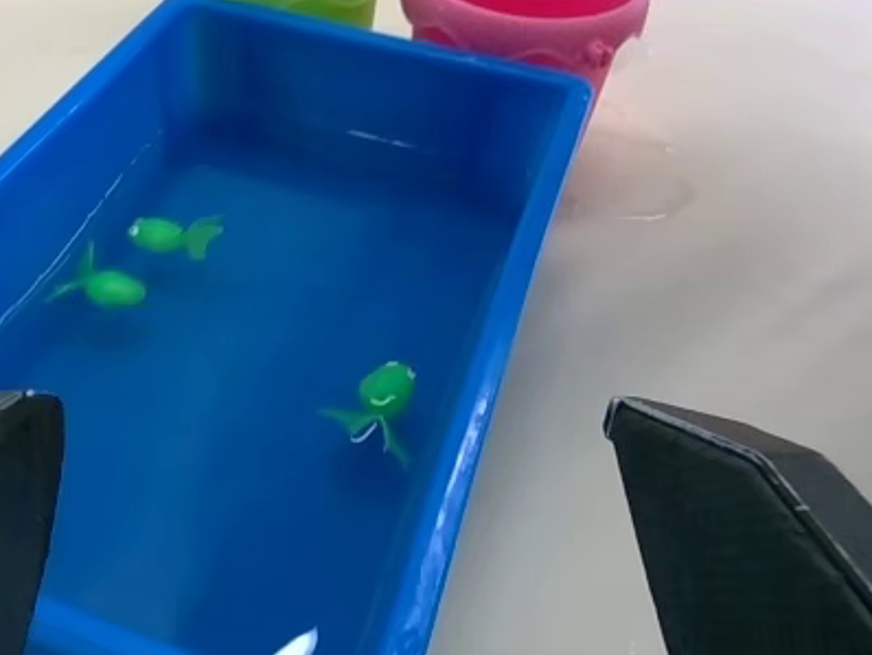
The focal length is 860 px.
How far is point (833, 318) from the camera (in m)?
0.371
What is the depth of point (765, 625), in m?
0.069
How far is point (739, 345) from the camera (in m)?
0.357
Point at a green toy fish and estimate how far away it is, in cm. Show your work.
Pixel: (152, 233)
Edge pixels: (132, 238), (211, 238)
Size in the image = 211 - 132 = 79 px
Physical size: about 3.3 cm
Depth = focal length * physical size / size in the image = 860 * 3.3 / 79 = 35.9 cm
